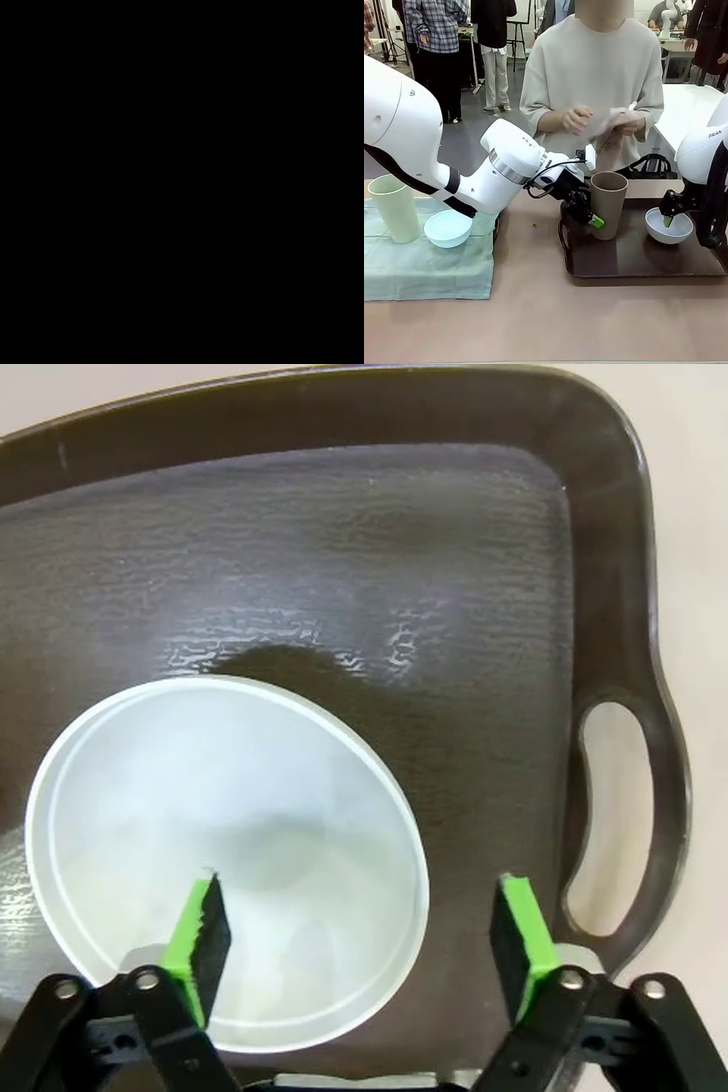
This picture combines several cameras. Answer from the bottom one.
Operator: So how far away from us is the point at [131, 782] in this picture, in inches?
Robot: Estimated at 7in.
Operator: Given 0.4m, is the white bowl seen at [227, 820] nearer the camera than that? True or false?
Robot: true
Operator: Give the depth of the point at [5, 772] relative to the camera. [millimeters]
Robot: 203mm, roughly.
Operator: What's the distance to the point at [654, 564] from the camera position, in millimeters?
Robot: The point at [654, 564] sits about 144mm away.
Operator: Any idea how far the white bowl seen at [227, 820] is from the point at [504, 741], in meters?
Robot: roughly 0.10m
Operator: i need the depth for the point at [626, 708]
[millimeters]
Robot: About 158mm from the camera.
